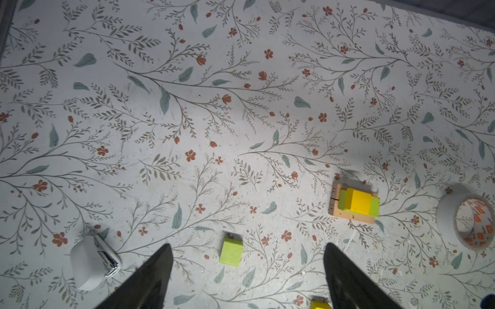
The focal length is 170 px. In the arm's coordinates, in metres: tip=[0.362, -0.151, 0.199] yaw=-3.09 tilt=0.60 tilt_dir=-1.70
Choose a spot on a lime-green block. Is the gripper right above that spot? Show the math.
Lime-green block: pixel (232, 247)
Going straight down, the gripper lands at: (232, 204)
Error right in the image ≈ 0.000 m
Error up in the image ≈ -0.057 m
Image right, in the arm's axes = (cos(yaw), sin(yaw)) = (cos(-3.09), sin(-3.09)) = (-0.999, -0.052)
Image up, in the arm's axes = (-sin(yaw), cos(yaw)) = (0.052, -0.999)
Move = error right · image right + error up · image up = 0.000 · (-0.999, -0.052) + (-0.057) · (0.052, -0.999) = (-0.003, 0.057) m
Goal = tip + move = (0.362, -0.151) + (-0.003, 0.057) = (0.359, -0.094) m
Length of the move = √((-0.003)² + 0.057²) = 0.057 m
Lined up (within 0.02 m)? 0.057 ≥ 0.02, so no
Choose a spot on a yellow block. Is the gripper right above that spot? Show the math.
Yellow block: pixel (358, 198)
Going straight down, the gripper lands at: (232, 204)
Error right in the image ≈ 0.186 m
Error up in the image ≈ 0.008 m
Image right, in the arm's axes = (cos(yaw), sin(yaw)) = (cos(-3.09), sin(-3.09)) = (-0.999, -0.052)
Image up, in the arm's axes = (-sin(yaw), cos(yaw)) = (0.052, -0.999)
Move = error right · image right + error up · image up = 0.186 · (-0.999, -0.052) + 0.008 · (0.052, -0.999) = (-0.185, -0.018) m
Goal = tip + move = (0.362, -0.151) + (-0.185, -0.018) = (0.177, -0.169) m
Length of the move = √((-0.185)² + (-0.018)²) = 0.186 m
Lined up (within 0.02 m)? 0.186 ≥ 0.02, so no
